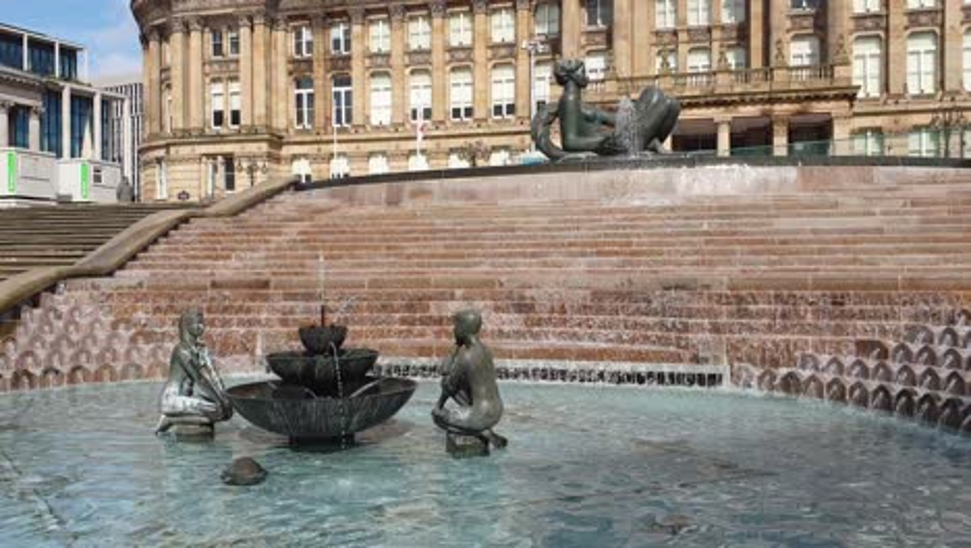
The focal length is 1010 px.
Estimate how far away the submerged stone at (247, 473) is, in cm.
751.2
